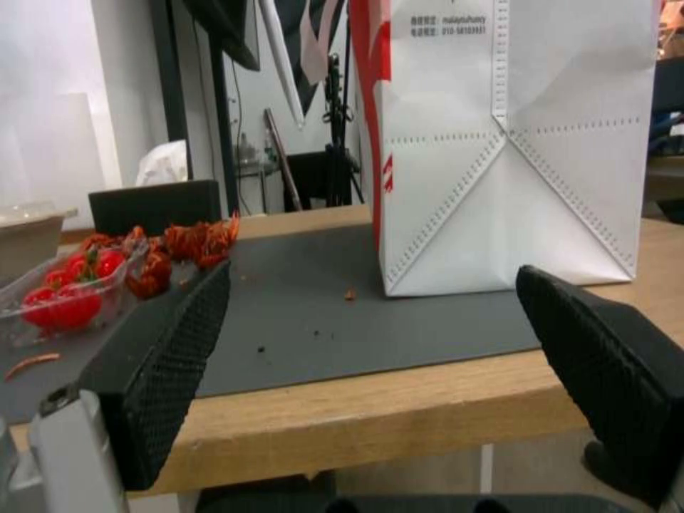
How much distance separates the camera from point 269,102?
2.786 meters

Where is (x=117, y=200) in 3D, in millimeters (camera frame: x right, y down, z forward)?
(-448, -86, 684)

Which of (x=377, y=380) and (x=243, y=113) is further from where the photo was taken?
(x=243, y=113)

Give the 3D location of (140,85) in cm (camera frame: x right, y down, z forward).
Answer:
(-51.3, -32.9, 87.0)

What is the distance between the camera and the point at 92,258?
0.376 m

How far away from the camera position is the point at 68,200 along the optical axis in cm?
75.0

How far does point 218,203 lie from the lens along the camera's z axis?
0.773 m

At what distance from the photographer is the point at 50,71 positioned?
730 millimetres

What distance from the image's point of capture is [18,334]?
281 millimetres

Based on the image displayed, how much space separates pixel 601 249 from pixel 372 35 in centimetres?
22.1

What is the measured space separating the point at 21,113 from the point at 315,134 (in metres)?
2.267

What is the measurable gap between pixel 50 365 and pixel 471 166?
33.6 centimetres

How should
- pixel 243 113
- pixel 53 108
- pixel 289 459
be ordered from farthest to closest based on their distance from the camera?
pixel 243 113, pixel 53 108, pixel 289 459

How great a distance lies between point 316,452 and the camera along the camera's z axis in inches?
6.89

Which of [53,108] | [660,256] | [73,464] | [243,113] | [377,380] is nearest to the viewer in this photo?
[73,464]

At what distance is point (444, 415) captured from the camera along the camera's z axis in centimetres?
17.5

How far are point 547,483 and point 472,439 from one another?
128.0 centimetres

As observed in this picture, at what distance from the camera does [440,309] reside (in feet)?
0.872

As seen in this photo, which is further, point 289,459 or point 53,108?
point 53,108

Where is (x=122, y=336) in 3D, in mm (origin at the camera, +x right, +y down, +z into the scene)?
(-52, 14, 82)

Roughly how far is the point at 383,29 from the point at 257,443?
8.80 inches

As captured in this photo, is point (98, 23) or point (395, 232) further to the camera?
point (98, 23)

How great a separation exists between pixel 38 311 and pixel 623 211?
0.464 metres
